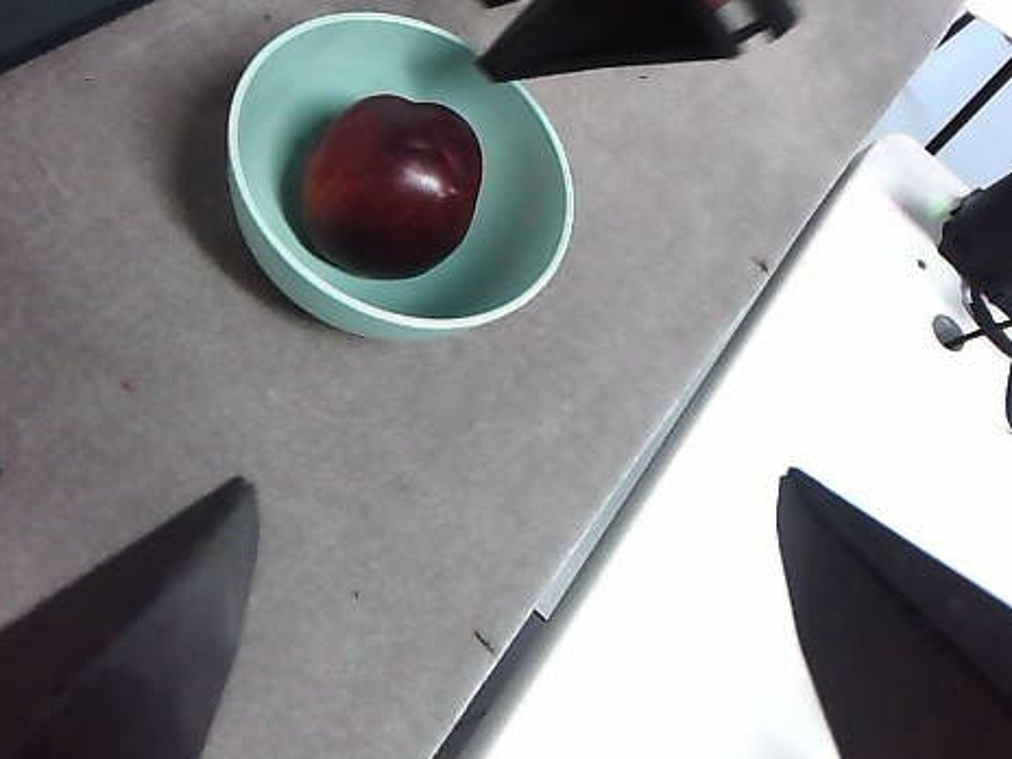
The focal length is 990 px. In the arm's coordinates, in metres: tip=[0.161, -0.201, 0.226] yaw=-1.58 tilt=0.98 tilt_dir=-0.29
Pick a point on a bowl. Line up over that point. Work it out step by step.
Bowl: pixel (336, 59)
Spot straight below the gripper: (249, 727)
Gap right in the picture ≈ -0.007 m, ignoring height (the point only appears right of the landing spot because of the viewpoint)
Gap up in the picture ≈ 0.214 m
Picture right, in the arm's axes = (cos(yaw), sin(yaw)) = (cos(-1.58), sin(-1.58)) = (-0.009, -1.000)
Picture up, in the arm's axes = (-sin(yaw), cos(yaw)) = (1.000, -0.009)
Move = gap right × picture right + gap up × picture up = -0.007 × (-0.009, -1.000) + 0.214 × (1.000, -0.009) = (0.214, 0.005) m
New position = tip + move = (0.161, -0.201) + (0.214, 0.005) = (0.375, -0.196) m
Distance to move = √(0.214² + 0.005²) = 0.214 m
Lined up before the move (within 0.02 m)? 0.214 ≥ 0.02, so no
